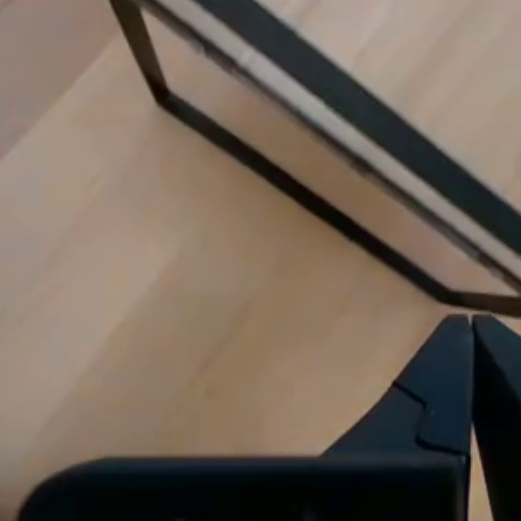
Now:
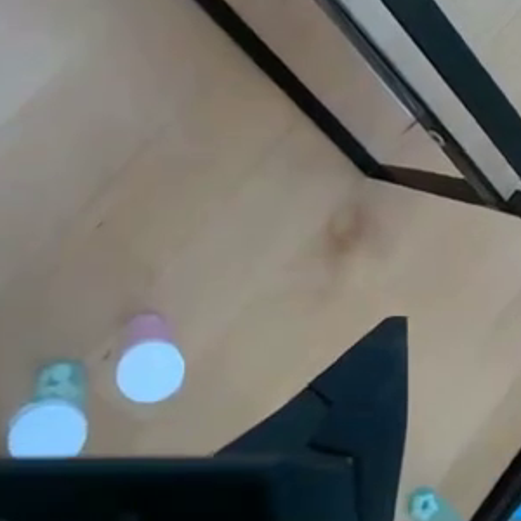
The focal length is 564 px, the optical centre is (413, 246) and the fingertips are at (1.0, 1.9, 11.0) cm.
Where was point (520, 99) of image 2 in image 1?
out of view
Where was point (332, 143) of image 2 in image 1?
[405, 278]
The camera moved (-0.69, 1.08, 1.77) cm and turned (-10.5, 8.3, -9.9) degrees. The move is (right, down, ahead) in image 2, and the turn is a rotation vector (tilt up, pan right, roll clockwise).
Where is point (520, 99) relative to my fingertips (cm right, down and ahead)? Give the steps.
In image 1: out of view, so can't triangulate
Depth by eye ≈ 19.9 cm
Right of the camera = (x - centre x) × depth / focal length = (520 - 413) × 19.9 / 564 = 3.8 cm
Down from the camera = (y - centre y) × depth / focal length = (99 - 246) × 19.9 / 564 = -5.2 cm
Offset = (right, down, depth) - fingertips = (3.8, -5.2, 19.9) - (1.0, 1.9, 11.0) = (2.8, -7.1, 8.9) cm
Between the fingers? no
